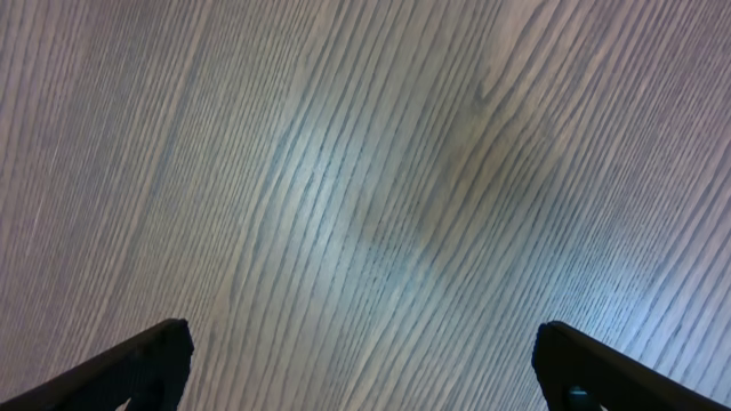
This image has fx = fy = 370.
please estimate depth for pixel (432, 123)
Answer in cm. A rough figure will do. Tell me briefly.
Seen from the camera, pixel (432, 123) lies at a depth of 26 cm.
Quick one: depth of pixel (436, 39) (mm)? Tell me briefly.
The depth of pixel (436, 39) is 260 mm.
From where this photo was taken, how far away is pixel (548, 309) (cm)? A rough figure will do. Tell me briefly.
Along the camera's viewing axis, pixel (548, 309) is 27 cm out.
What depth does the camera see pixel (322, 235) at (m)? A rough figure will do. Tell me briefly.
The distance from the camera to pixel (322, 235) is 0.28 m.
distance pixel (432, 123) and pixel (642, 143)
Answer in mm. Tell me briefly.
A straight line from pixel (432, 123) to pixel (642, 143) would be 143 mm long.
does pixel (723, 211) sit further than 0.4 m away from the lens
No
